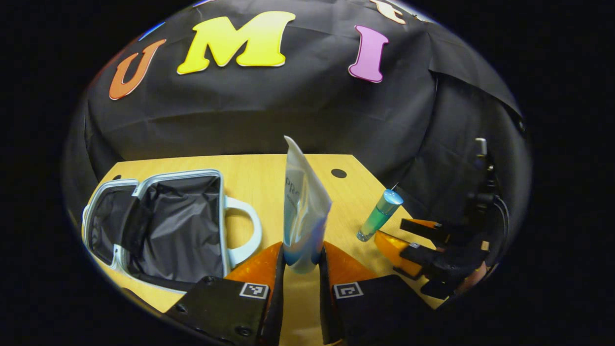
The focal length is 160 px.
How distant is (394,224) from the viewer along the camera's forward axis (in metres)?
0.341

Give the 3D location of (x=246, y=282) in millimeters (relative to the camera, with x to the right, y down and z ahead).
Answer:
(-36, 73, 66)

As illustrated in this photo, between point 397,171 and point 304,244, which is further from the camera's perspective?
point 397,171

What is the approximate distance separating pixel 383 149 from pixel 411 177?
33.0 cm

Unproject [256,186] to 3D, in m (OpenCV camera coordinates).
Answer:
(-0.133, 0.040, 0.388)

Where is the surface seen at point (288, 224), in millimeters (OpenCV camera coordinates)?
(-13, 41, 103)

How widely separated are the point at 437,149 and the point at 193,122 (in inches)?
41.23

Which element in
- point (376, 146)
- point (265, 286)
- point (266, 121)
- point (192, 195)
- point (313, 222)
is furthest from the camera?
point (376, 146)

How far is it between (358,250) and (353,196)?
0.587ft

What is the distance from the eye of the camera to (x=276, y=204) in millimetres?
347

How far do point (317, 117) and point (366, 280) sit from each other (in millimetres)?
503

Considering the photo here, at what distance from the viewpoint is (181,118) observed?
34.4cm

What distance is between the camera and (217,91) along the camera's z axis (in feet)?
1.090

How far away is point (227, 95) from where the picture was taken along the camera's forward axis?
353 mm

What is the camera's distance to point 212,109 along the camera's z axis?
365 mm

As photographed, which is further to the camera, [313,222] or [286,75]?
[286,75]

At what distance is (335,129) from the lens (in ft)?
1.741

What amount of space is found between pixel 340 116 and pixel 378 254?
47.9 centimetres

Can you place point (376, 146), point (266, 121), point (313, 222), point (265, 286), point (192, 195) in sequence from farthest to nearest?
point (376, 146) → point (266, 121) → point (192, 195) → point (313, 222) → point (265, 286)

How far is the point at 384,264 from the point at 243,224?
0.309 m

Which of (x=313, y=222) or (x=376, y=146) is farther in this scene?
(x=376, y=146)

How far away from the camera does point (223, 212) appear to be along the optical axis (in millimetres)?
241

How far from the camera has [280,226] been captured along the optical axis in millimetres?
299
